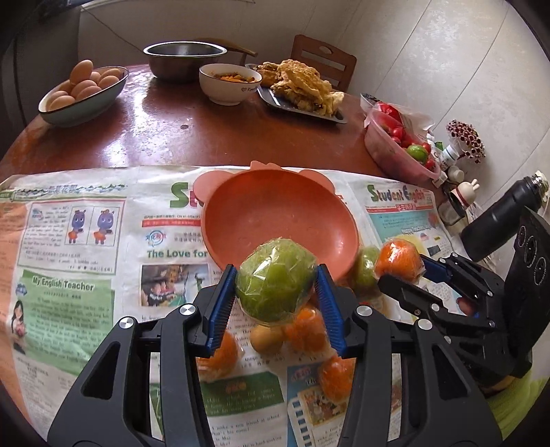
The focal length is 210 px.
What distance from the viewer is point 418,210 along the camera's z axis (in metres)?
0.348

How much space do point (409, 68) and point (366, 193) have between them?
94.1cm

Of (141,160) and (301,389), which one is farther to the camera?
(141,160)

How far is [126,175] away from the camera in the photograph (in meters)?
0.184

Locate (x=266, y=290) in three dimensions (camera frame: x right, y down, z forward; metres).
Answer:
(-0.004, 0.035, 0.101)

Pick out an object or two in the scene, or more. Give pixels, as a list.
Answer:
- newspaper [69,241]

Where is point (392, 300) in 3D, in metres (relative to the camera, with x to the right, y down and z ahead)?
(0.140, 0.095, 0.213)

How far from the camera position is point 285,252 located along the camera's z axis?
11.2cm

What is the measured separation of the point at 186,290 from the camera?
155mm

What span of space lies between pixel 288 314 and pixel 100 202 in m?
0.203

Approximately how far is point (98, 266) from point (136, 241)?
0.046 m

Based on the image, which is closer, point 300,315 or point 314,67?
point 300,315

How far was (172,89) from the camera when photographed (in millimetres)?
321

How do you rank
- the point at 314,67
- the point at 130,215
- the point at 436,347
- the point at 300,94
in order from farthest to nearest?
the point at 314,67 > the point at 300,94 > the point at 130,215 > the point at 436,347

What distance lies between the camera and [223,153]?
25.9 cm

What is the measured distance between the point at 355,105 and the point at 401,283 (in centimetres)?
66.2

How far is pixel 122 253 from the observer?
0.488ft

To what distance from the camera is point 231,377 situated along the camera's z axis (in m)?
0.127
